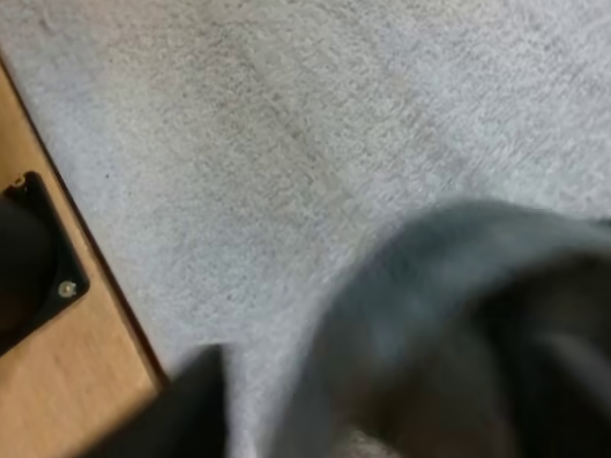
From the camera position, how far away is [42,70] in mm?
388

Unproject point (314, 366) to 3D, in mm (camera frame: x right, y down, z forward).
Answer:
(4, 56, 287)

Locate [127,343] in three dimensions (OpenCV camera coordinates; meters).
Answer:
(-0.079, 0.051, 0.318)

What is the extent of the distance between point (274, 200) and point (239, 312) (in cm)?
5.2

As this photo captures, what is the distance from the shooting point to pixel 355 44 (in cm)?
32.3

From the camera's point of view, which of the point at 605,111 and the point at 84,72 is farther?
the point at 84,72

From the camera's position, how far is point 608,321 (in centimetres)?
24.5

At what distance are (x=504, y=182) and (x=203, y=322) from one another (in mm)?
141

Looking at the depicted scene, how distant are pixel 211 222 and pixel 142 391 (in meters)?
0.080

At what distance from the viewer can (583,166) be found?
27.1 centimetres

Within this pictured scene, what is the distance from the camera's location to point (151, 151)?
0.347 metres

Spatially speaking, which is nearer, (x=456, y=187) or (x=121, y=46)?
(x=456, y=187)

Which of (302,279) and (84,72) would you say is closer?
(302,279)

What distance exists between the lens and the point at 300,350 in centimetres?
29.1

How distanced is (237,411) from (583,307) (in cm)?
14.4

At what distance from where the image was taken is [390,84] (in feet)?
1.020

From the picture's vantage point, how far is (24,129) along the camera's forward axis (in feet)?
1.242
